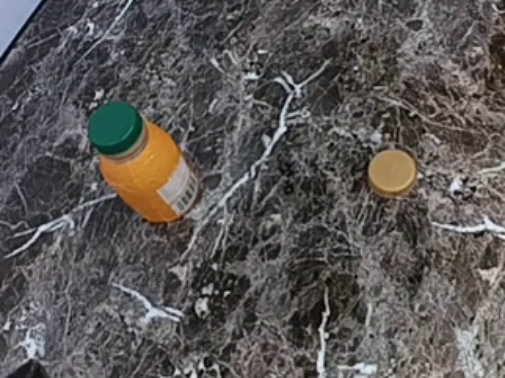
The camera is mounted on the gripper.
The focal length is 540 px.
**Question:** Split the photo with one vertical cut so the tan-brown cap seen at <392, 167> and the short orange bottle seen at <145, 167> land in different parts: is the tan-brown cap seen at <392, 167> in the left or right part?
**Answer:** right

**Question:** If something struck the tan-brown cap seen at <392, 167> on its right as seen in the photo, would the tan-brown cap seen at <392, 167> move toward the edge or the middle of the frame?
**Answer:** the middle

